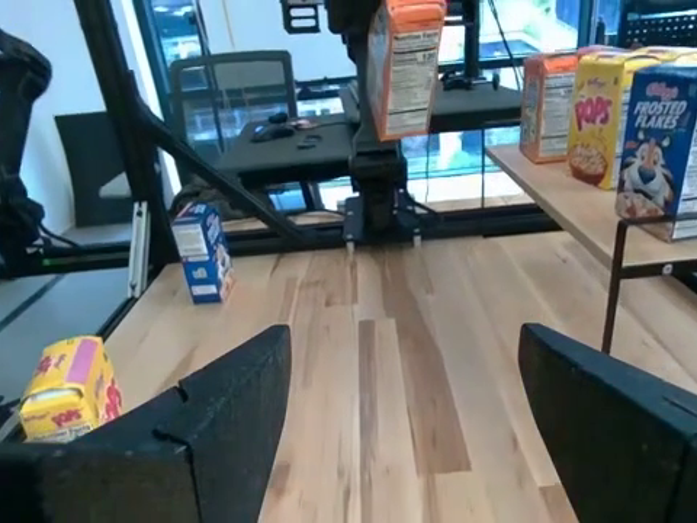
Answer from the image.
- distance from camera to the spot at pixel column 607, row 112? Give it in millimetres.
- around 451 mm
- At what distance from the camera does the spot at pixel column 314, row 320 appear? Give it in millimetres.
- around 589 mm
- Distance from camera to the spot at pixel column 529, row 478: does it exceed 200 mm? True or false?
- true
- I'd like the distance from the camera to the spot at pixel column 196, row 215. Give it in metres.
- around 0.610 m
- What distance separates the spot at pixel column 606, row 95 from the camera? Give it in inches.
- around 17.6 in
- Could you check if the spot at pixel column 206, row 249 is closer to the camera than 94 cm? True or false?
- true
